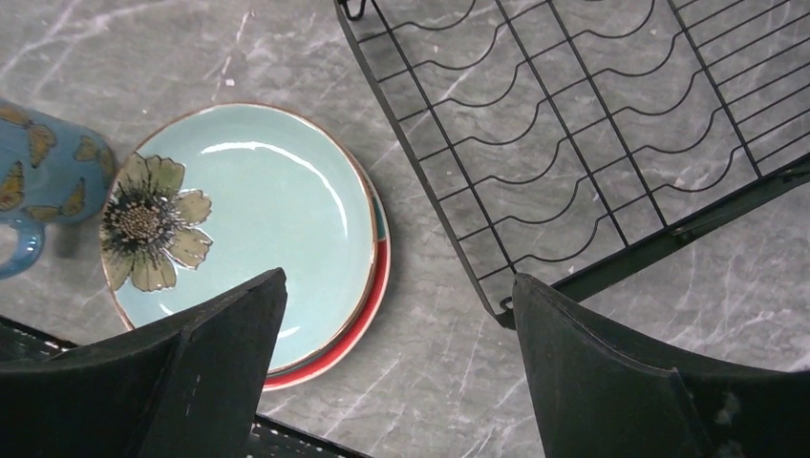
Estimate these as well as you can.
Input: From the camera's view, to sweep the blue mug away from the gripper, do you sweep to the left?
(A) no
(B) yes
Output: B
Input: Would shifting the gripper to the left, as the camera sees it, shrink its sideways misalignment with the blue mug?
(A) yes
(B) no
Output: A
